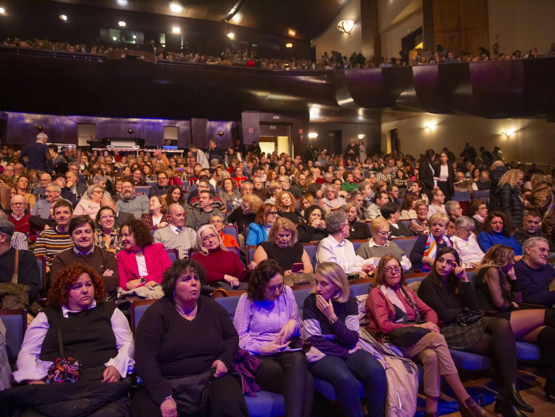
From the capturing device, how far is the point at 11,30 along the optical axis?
491 inches

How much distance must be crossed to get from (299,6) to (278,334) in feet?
47.6

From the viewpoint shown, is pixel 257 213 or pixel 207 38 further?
pixel 207 38

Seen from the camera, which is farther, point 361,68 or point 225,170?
point 361,68

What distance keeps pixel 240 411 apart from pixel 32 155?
5.13m

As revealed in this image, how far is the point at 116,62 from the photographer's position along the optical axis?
36.7ft

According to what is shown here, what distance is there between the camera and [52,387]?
1.72 m

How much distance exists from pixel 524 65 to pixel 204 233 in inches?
398

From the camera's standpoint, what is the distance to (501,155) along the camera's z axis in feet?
38.3

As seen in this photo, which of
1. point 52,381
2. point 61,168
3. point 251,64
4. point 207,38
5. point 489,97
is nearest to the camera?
point 52,381

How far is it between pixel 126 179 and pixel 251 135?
384 inches

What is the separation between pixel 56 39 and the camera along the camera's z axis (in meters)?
13.1

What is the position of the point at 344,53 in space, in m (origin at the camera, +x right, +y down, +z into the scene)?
(2.38, -5.54, 15.61)

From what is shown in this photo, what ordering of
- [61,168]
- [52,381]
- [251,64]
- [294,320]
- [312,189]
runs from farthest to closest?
[251,64]
[61,168]
[312,189]
[294,320]
[52,381]

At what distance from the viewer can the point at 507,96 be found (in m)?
10.4

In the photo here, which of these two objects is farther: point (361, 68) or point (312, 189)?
point (361, 68)

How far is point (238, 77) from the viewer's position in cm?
1271

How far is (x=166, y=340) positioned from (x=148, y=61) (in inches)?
432

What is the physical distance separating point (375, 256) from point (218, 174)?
3927 mm

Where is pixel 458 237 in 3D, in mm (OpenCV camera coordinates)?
(1496, 242, 3625)

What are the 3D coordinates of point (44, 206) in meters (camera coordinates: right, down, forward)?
(-2.22, -0.01, 4.07)

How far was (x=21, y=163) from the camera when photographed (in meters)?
7.14

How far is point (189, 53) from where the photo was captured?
1516cm
